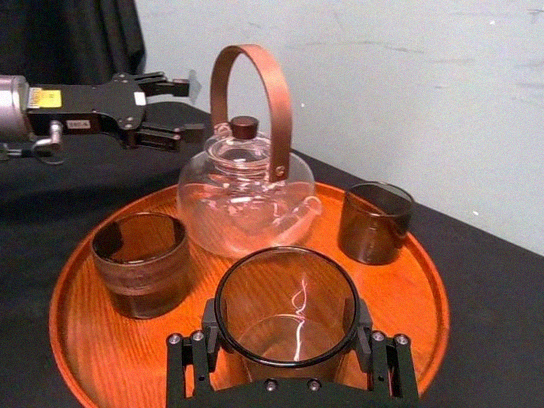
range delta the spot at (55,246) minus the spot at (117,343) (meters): 0.102
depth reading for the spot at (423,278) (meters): 0.315
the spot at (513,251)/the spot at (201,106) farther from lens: spot at (201,106)
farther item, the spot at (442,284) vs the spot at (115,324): spot at (442,284)
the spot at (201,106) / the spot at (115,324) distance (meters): 0.632
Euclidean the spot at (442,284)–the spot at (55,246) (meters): 0.389
